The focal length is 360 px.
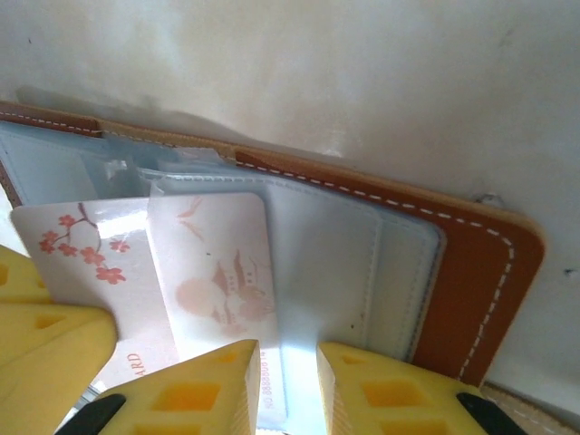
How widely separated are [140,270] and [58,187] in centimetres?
4.2

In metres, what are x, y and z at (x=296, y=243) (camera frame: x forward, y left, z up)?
(0.076, -0.001, -0.005)

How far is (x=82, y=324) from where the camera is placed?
0.083 m

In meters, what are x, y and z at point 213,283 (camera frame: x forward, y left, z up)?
(0.087, 0.019, -0.015)

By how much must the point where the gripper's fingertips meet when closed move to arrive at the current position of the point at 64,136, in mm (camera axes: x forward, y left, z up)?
(2, 61, 58)

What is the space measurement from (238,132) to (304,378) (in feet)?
0.227

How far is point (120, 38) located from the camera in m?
0.079

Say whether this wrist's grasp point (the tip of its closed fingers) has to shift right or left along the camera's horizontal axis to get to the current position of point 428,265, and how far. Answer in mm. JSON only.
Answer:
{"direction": "right", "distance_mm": 24}

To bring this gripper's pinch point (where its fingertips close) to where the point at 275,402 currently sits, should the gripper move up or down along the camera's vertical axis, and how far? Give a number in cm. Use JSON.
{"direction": "down", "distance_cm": 2.1}

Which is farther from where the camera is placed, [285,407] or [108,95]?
[285,407]

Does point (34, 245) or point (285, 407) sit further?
point (285, 407)

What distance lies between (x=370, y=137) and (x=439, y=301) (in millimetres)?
33

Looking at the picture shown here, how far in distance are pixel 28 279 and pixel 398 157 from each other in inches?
3.67

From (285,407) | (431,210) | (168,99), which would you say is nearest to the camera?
(431,210)

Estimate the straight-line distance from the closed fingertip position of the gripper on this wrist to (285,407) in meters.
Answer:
0.029

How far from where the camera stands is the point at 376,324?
0.253 feet

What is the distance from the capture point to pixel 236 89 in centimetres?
7.1

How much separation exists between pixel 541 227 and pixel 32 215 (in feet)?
0.319

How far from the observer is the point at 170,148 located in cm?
8.2

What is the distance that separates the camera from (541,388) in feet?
0.230

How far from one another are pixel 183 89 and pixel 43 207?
0.039 m

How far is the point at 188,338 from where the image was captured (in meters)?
0.098

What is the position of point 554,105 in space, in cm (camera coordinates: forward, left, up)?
(4.7, -3.6, 1.6)

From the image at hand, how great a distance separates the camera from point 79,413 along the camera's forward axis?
0.058 metres

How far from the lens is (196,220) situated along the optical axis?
0.079m

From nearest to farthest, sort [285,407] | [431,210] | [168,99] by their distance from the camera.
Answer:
[431,210], [168,99], [285,407]
